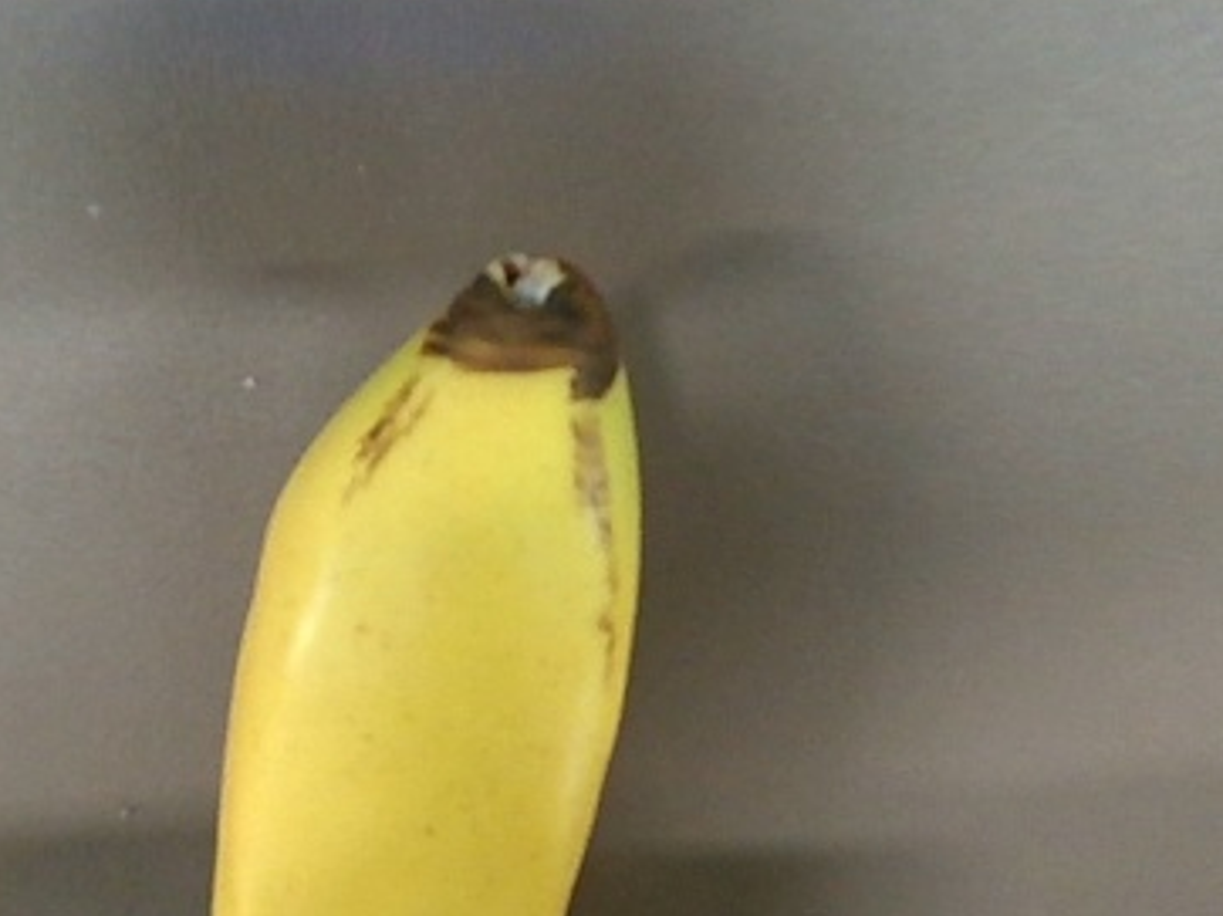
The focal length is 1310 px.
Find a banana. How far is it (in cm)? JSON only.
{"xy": [430, 681], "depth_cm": 10.8}
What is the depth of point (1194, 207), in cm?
12.1
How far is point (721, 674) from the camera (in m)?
0.146
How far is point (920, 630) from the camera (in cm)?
14.2
